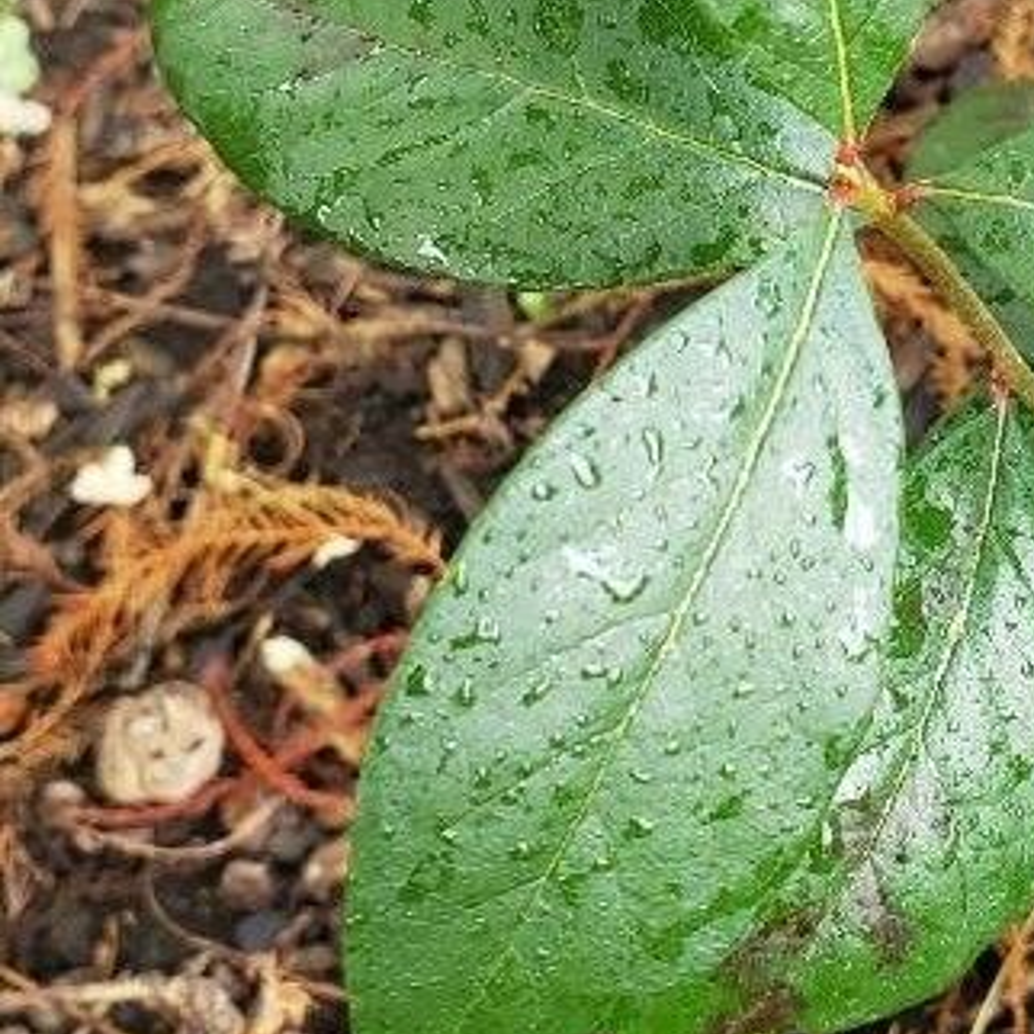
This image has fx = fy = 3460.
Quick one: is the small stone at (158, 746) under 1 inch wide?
yes
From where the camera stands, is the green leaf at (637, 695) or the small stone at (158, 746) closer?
the green leaf
